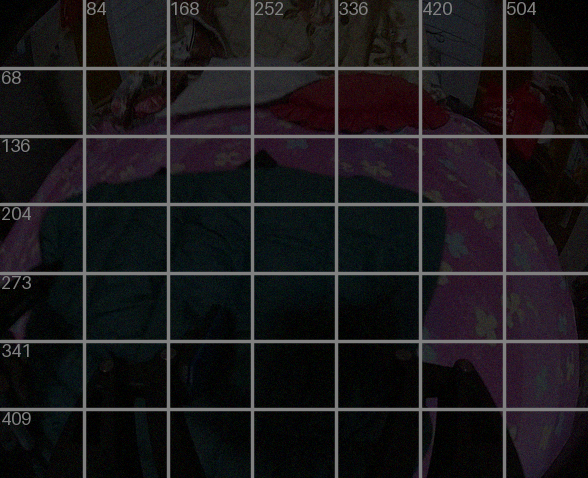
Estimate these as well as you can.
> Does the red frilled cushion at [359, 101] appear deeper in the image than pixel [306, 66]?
Nope
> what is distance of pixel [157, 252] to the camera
5.0in
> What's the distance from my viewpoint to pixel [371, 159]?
11.5in
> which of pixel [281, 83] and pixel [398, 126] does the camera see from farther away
Pixel [281, 83]
